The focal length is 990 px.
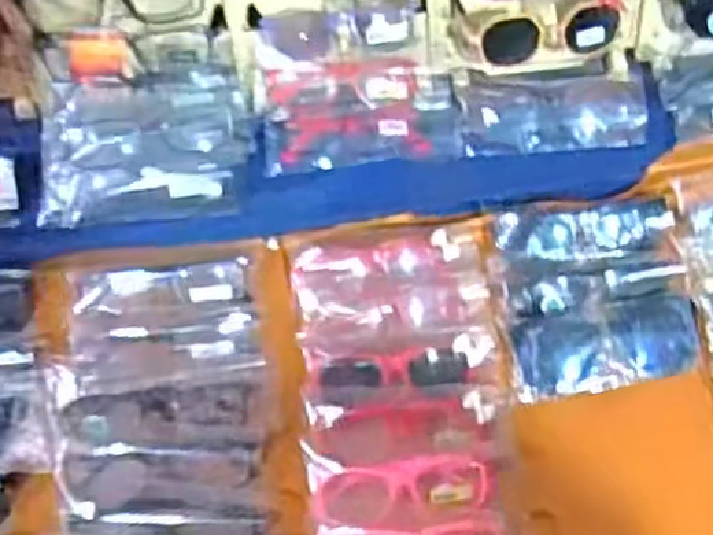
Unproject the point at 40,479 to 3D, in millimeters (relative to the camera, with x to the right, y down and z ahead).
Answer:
(-217, 145, 716)

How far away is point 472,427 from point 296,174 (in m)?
0.230

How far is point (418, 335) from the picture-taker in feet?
2.488

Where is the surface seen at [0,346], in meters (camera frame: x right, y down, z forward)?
(-0.261, 0.057, 0.760)

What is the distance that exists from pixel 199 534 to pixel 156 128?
295 mm

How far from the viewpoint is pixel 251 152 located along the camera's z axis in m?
0.758

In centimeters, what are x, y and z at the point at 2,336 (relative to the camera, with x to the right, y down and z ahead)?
(-26.2, 5.0, 76.4)

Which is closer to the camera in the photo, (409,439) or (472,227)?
(409,439)

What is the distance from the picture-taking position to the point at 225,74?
768 millimetres

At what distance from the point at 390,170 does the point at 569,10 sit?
0.598ft

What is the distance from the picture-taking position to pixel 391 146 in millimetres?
763

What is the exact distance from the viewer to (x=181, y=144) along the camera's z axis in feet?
2.503

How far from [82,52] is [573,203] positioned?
0.391 metres

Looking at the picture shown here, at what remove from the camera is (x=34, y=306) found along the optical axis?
2.529 ft

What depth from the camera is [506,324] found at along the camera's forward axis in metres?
0.755

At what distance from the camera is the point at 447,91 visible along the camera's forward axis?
2.568 feet

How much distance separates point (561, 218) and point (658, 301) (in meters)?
0.101

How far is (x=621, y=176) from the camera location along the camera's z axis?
2.564ft

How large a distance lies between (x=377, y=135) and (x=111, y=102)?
0.201 meters

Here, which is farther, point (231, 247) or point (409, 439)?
point (231, 247)
